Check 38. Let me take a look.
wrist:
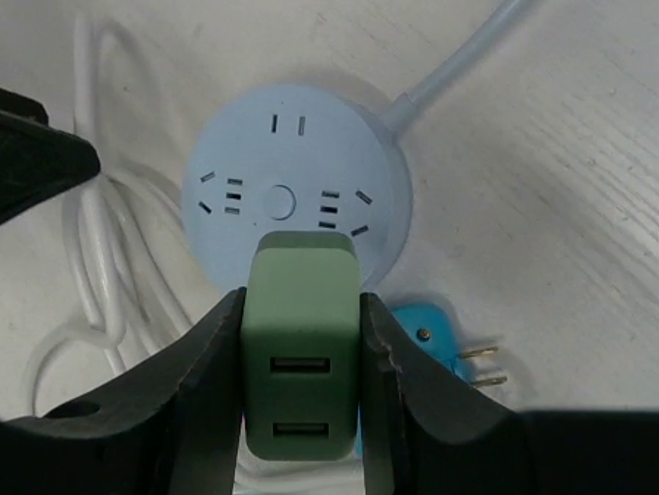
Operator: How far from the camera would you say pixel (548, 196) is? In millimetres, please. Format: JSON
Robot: {"estimate_mm": 233}
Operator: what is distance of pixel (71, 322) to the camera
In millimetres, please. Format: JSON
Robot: {"estimate_mm": 331}
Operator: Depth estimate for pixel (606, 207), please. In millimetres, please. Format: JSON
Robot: {"estimate_mm": 226}
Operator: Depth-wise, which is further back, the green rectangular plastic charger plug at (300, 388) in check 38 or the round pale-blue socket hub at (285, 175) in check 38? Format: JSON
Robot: {"estimate": "round pale-blue socket hub"}
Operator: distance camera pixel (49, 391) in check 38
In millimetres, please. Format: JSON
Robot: {"estimate_mm": 342}
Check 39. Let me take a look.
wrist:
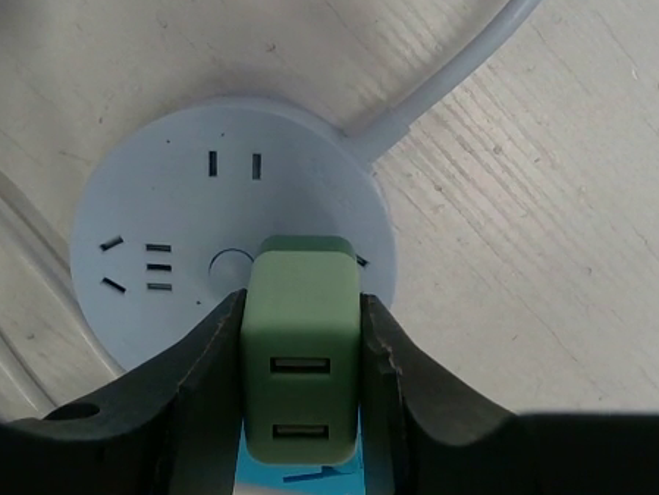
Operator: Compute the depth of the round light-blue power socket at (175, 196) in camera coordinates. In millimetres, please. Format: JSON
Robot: {"estimate_mm": 168}
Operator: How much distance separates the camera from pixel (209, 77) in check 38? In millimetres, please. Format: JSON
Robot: {"estimate_mm": 286}
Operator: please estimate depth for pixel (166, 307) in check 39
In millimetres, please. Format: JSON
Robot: {"estimate_mm": 180}
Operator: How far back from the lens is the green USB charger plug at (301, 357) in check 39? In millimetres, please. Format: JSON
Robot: {"estimate_mm": 122}
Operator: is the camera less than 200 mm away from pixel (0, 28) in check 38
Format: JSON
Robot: {"estimate": false}
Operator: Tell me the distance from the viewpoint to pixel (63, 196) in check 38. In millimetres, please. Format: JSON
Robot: {"estimate_mm": 325}
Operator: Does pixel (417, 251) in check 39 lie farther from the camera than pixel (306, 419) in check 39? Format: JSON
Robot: {"estimate": true}
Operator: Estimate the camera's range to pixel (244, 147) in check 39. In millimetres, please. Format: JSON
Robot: {"estimate_mm": 163}
